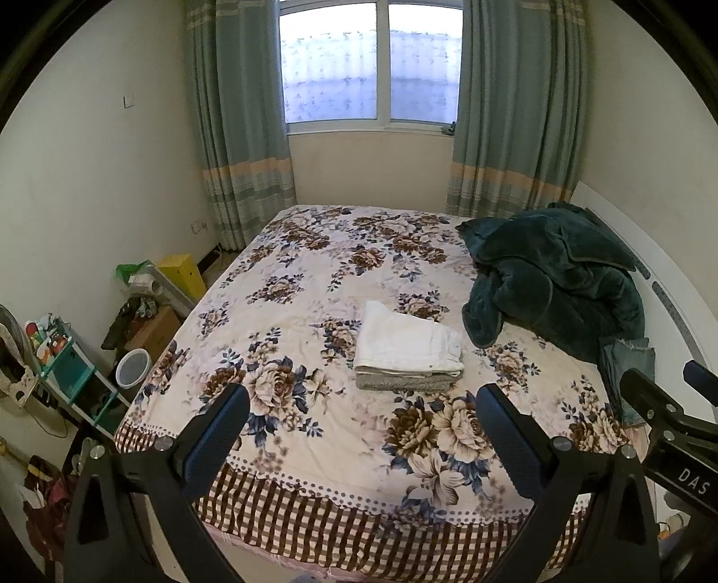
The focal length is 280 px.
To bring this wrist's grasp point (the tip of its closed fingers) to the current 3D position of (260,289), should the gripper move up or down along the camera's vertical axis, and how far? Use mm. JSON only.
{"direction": "up", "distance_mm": 99}

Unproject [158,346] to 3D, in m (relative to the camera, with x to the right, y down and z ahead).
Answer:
(-1.196, 0.249, 1.297)

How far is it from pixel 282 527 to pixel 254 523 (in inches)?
2.71

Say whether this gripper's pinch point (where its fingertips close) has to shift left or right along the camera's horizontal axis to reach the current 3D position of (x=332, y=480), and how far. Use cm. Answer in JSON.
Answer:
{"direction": "left", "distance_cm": 6.4}

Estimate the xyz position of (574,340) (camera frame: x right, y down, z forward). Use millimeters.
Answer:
(769, 128, 758)

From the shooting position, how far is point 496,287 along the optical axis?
0.92 metres

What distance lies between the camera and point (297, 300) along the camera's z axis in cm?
102.6

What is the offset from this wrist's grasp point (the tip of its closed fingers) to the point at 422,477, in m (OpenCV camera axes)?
(0.148, 0.379, 0.422)

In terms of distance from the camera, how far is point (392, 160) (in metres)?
1.61

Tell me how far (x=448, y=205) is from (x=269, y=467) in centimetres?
173.6

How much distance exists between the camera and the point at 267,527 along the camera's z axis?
44.9cm

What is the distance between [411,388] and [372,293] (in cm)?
42.8

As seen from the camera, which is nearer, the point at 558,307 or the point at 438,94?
the point at 558,307

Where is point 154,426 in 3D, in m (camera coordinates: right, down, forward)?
(-0.646, 0.382, 0.618)

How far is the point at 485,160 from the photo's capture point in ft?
4.58

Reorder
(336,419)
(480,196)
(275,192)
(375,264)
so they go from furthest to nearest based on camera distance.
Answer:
(275,192) → (480,196) → (375,264) → (336,419)

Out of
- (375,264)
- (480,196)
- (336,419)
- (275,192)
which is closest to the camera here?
(336,419)

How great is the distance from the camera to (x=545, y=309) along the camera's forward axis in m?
0.78

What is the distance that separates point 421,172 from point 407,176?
97mm

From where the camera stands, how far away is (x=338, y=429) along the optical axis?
2.143 feet

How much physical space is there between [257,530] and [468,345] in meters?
0.82

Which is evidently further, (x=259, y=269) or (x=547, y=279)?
(x=259, y=269)

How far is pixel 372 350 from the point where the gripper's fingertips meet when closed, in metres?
0.60

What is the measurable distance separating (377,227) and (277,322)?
79.7cm

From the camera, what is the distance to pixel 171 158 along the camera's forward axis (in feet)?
4.67

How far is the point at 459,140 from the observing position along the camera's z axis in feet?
4.49

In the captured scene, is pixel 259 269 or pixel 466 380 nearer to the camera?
pixel 466 380
